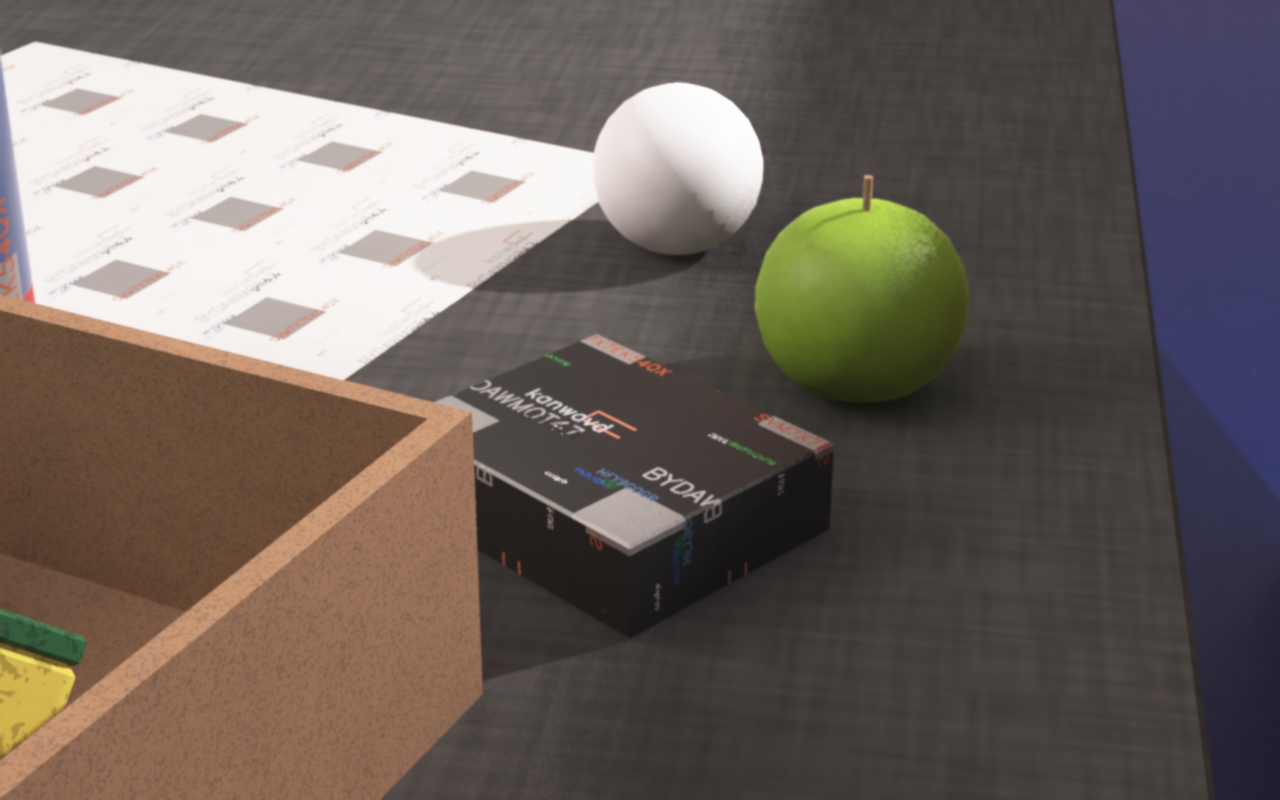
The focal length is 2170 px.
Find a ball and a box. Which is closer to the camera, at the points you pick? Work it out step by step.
Ball: at (677, 169), depth ≈ 69.5 cm
Box: at (635, 482), depth ≈ 54.1 cm
Comparison: 54.1 < 69.5
Answer: box
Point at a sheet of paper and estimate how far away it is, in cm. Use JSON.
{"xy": [264, 208], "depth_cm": 76.5}
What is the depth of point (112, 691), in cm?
38.0
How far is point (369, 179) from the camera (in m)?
0.79
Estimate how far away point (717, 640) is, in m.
0.53
